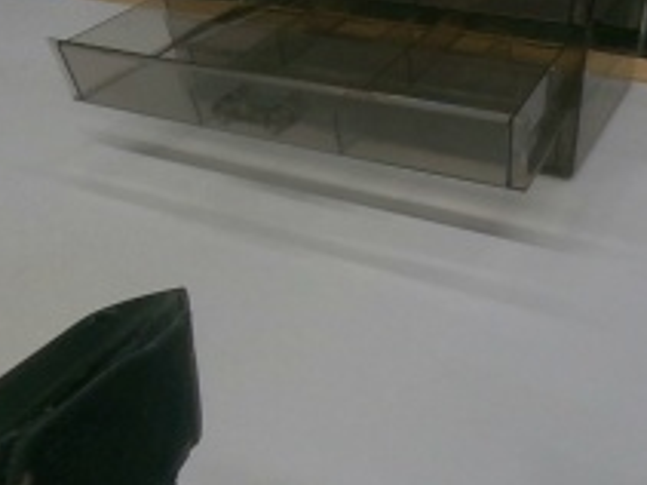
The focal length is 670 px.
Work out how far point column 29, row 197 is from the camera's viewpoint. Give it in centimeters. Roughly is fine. about 34 cm
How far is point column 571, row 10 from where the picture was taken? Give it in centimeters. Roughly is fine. about 26 cm
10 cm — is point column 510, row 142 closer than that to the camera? nope
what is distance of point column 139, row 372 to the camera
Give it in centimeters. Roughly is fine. about 8 cm
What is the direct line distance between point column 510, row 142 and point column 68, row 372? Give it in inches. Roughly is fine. about 7 in
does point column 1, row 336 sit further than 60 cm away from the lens nope
